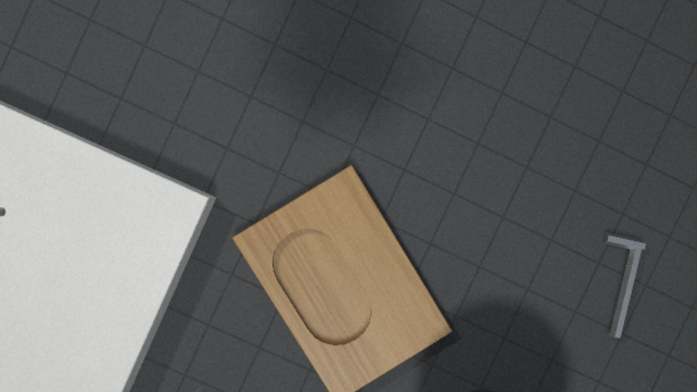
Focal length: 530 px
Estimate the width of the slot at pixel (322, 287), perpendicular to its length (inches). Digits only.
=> 1.5
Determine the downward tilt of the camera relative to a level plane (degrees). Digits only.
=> 89
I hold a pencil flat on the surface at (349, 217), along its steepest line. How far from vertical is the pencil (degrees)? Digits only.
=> 90
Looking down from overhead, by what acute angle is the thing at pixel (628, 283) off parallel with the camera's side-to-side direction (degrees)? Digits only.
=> 78
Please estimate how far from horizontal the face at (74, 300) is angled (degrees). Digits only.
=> 0
